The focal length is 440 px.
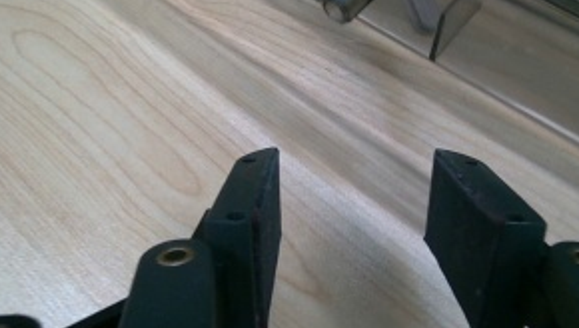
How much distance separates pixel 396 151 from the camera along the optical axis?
0.137 meters

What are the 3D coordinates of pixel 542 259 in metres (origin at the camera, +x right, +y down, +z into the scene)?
(0.042, 0.016, 0.069)

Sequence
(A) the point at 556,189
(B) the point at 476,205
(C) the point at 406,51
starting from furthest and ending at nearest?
(C) the point at 406,51 → (A) the point at 556,189 → (B) the point at 476,205

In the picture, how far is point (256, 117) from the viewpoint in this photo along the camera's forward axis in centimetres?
14.7

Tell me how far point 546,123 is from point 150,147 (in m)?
0.130

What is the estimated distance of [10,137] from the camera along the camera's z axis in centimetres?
15.3

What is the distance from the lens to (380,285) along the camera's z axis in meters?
0.120

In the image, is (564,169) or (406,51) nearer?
(564,169)

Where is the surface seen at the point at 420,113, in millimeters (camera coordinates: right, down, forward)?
(44, -17, 142)

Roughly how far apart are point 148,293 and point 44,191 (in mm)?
99

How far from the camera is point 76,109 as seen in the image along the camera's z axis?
15.5cm

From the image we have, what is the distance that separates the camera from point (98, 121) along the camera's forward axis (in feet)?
0.500

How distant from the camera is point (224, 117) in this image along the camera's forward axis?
148 mm

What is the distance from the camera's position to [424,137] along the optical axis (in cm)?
13.8

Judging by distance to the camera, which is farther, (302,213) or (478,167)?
(302,213)

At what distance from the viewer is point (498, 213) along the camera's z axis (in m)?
0.072

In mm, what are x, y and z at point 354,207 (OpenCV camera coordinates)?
(20, 13, 130)

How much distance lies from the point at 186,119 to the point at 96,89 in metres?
0.036

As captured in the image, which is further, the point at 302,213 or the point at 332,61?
the point at 332,61

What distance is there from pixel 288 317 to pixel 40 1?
158 millimetres

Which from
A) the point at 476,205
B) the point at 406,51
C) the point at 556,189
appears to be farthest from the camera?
the point at 406,51
